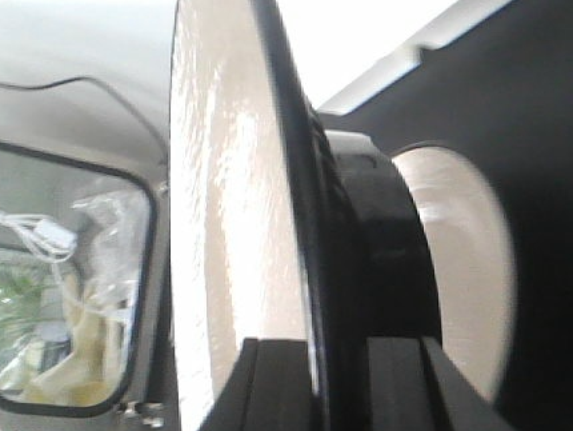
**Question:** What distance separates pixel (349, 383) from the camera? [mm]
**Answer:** 96

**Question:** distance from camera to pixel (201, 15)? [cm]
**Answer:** 21.0

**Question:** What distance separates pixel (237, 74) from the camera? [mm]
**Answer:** 210

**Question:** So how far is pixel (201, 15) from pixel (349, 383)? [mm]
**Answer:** 148

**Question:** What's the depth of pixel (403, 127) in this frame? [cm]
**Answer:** 57.3

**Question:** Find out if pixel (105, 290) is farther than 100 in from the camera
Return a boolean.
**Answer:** false

